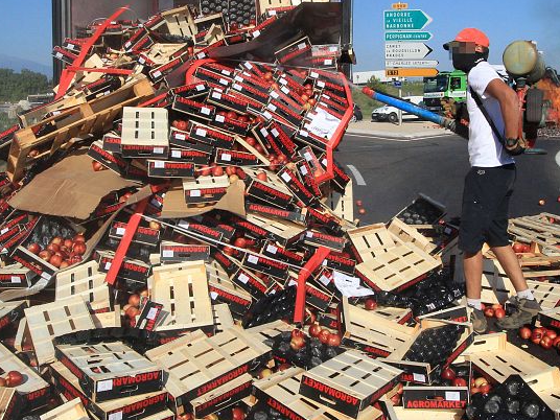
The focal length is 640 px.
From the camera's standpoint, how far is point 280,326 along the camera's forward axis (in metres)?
5.04

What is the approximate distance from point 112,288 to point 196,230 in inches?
34.4

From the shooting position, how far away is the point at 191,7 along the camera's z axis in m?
10.3

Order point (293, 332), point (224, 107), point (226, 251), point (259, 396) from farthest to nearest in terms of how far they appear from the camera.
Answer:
point (224, 107)
point (226, 251)
point (293, 332)
point (259, 396)

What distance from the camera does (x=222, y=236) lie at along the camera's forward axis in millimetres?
5760

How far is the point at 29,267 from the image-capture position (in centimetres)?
587

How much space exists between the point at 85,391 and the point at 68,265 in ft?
7.92

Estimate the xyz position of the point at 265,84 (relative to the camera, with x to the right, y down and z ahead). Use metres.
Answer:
(-0.16, -1.48, 7.46)

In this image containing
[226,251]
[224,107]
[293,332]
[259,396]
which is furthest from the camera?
[224,107]

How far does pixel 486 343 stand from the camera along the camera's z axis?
4.68 meters

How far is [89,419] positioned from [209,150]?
331cm

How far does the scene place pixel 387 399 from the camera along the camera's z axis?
4.04 metres

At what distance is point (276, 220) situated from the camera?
239 inches

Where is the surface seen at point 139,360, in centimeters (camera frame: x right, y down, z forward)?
(-88, 95, 411)

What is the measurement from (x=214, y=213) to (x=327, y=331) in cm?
159

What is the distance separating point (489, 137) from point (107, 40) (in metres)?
6.47

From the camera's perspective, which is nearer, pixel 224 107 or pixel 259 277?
pixel 259 277

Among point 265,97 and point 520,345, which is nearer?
point 520,345

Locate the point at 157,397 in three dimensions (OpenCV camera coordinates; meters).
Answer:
(-0.71, 1.09, 3.79)

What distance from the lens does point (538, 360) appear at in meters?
4.49

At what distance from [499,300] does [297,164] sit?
8.02 ft

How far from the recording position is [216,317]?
506 cm

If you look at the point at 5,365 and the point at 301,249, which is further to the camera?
the point at 301,249
